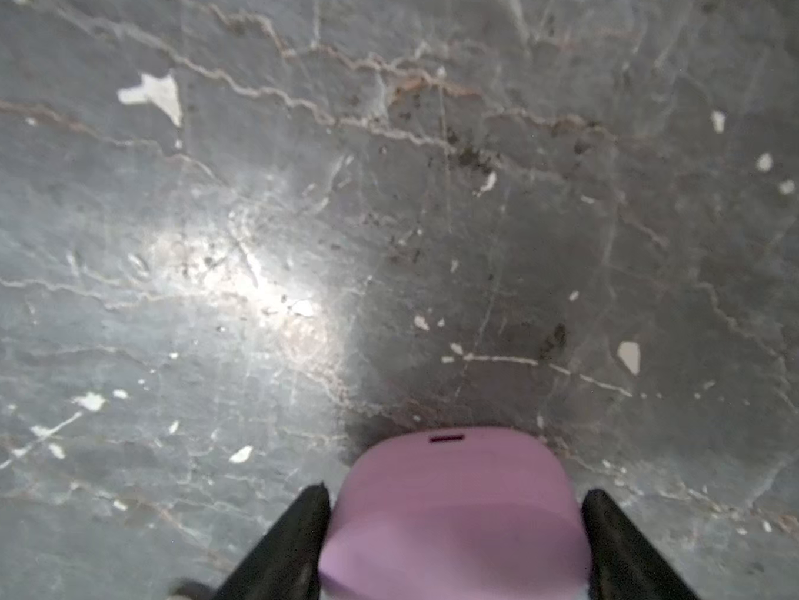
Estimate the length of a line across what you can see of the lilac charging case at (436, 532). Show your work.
True span ≈ 5.3 cm
Opposite edges: (325, 540), (582, 522)
Span in pixels = √((582 - 325)² + (540 - 522)²) = 258 px
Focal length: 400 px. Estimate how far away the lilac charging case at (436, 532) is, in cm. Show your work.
Depth = focal length · true span / span in pixels = 400 · 5.3 / 258 = 8.2 cm
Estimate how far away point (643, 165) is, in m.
0.080
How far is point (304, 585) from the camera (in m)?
0.080
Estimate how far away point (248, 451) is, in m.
0.105
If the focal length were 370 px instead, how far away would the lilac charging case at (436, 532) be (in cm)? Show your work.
Depth = focal length · true span / span in pixels = 370 · 5.3 / 258 = 7.6 cm
